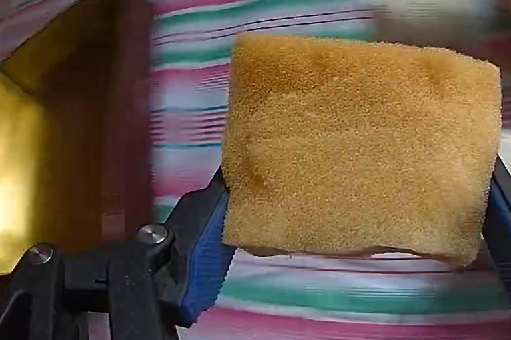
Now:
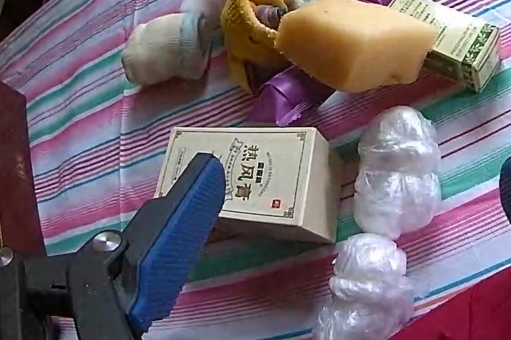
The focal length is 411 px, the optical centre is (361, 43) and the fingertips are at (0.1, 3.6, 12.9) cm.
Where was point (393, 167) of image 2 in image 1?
out of view
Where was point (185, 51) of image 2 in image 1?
[470, 25]
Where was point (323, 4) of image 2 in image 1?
out of view
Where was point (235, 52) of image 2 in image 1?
out of view
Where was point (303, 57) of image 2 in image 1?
out of view
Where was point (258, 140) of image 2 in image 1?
out of view
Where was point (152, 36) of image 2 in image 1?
out of view
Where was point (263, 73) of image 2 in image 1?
out of view
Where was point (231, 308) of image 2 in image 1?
out of view
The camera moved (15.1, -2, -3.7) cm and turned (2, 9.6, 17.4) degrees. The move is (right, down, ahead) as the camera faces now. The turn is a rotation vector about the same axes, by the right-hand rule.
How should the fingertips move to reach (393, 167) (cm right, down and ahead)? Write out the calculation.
Match in image 1: out of view, so can't triangulate
Depth ≈ 19.3 cm
Right of the camera ≈ 1.6 cm
Down from the camera ≈ 6.0 cm
From the fingertips = (right, down, depth) - fingertips = (1.6, 6.0, 19.3) - (0.1, 3.6, 12.9) = (1.5, 2.4, 6.4) cm
Would the fingertips close on that exact spot? no
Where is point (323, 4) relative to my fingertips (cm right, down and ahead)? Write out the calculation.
Match in image 1: out of view, so can't triangulate
Depth ≈ 22.5 cm
Right of the camera = (x - centre x) * depth / focal length = (323 - 361) * 22.5 / 411 = -2.1 cm
Down from the camera = (y - centre y) * depth / focal length = (4 - 43) * 22.5 / 411 = -2.1 cm
From the fingertips = (right, down, depth) - fingertips = (-2.1, -2.1, 22.5) - (0.1, 3.6, 12.9) = (-2.2, -5.7, 9.6) cm
Would the fingertips close on that exact spot? no
